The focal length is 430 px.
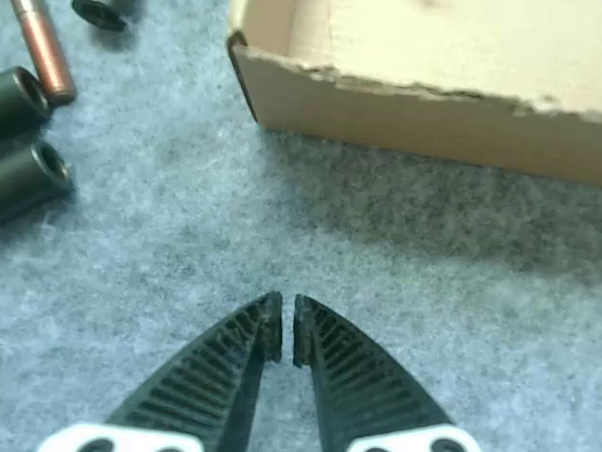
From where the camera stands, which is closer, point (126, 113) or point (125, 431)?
point (125, 431)

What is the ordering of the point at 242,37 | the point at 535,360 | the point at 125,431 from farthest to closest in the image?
the point at 535,360 → the point at 242,37 → the point at 125,431

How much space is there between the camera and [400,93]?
9.4 centimetres

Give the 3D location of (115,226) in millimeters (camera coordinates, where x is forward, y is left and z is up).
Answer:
(143, 61, 0)

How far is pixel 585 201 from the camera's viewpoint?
139mm

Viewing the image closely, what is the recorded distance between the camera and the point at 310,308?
0.390 ft

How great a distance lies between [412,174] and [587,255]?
0.202 ft

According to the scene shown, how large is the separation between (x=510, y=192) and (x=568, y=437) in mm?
78

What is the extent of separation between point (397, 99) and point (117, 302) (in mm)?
105

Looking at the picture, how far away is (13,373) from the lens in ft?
0.449

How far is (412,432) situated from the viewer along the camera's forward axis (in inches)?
2.99

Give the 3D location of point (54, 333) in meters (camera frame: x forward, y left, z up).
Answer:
(0.138, 0.077, -0.034)

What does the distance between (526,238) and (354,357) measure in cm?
7.6

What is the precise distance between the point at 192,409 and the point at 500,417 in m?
0.097

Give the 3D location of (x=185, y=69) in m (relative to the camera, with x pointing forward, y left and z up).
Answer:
(0.150, 0.040, 0.054)

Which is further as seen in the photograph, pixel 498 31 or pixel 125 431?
pixel 498 31

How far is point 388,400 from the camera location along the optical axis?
0.286 ft

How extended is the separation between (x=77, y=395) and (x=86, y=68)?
108mm

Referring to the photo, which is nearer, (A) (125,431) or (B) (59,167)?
(A) (125,431)

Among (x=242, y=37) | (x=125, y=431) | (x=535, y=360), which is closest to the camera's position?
(x=125, y=431)

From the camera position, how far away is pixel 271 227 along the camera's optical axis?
5.55 inches

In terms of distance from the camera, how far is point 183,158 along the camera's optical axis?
145 millimetres

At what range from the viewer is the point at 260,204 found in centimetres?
14.2
